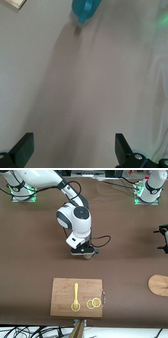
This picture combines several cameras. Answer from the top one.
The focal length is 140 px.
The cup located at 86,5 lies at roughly 38.4 centimeters from the camera.
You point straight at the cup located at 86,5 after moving 1.7 centimeters to the right and 26.0 centimeters up.
